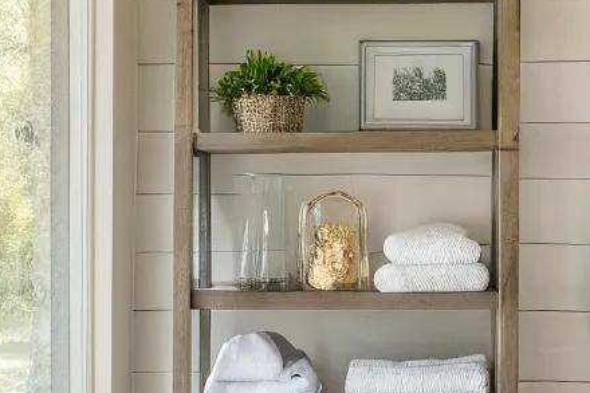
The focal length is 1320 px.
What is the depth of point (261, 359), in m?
2.869
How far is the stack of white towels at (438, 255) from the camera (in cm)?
286.1
